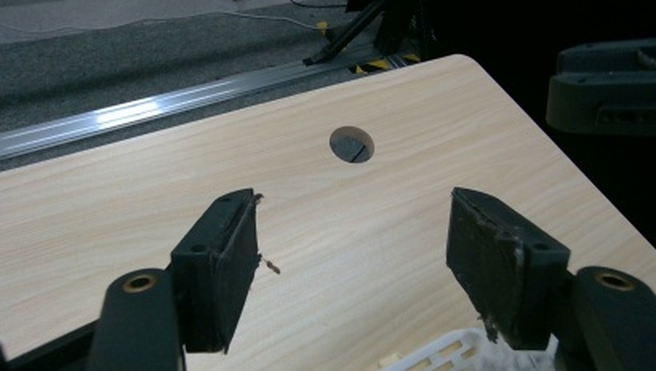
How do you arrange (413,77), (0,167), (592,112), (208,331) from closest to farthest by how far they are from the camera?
(208,331) → (592,112) → (413,77) → (0,167)

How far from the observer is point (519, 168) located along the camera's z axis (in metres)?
0.400

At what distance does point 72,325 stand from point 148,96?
104.2 centimetres

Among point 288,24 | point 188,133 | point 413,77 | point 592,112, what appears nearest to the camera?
point 592,112

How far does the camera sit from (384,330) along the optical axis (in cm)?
28.1

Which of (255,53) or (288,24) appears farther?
(288,24)

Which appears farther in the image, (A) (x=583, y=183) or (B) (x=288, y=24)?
(B) (x=288, y=24)

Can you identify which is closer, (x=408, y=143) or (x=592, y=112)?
(x=592, y=112)

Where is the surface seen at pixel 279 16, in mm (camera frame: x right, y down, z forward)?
(-204, -705, 1446)

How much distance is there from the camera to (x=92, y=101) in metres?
1.073

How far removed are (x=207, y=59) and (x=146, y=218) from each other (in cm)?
111.2

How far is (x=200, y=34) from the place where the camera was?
1.309m

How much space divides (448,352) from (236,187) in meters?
0.227

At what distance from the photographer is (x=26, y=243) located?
0.263m

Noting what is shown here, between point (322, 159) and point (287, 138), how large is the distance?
4.3 cm

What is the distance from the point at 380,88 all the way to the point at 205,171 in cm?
23.1

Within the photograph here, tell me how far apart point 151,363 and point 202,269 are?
2.1 cm

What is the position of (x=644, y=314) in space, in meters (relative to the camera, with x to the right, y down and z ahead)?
(0.051, 0.021, 0.056)

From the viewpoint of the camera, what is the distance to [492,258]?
8.0cm

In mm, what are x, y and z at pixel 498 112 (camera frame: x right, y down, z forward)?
(217, -93, 442)

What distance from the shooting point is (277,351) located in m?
0.258

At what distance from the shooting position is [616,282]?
6.4cm

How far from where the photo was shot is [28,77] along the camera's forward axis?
1.071 m
